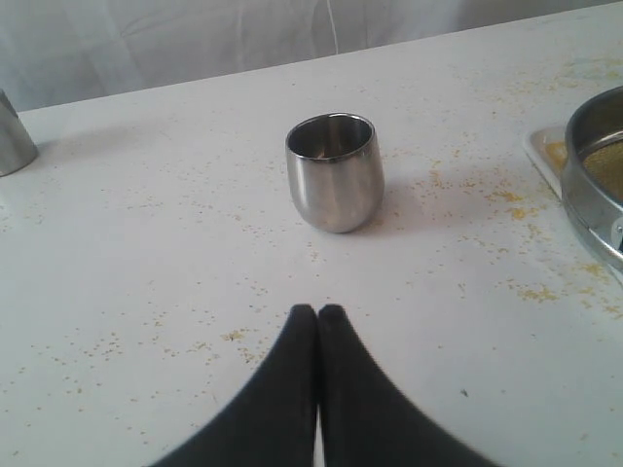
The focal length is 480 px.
The depth of the spot at [304, 48] is 75 cm.
The distance from the camera to the spot at [161, 81] minus the distance to the spot at [276, 235] comes out to 39 cm.
A string stretched from the spot at [203, 410] to the spot at [304, 48] would measure 60 cm.
From where the picture was taken, the spot at [580, 412] is about 24 cm away.
Along the camera's viewing axis, the spot at [203, 410] is 27 cm out.
From the look of it, the spot at [531, 367] is 26 cm from the camera.
Measured from the camera, the spot at [309, 442] is 7 cm away.
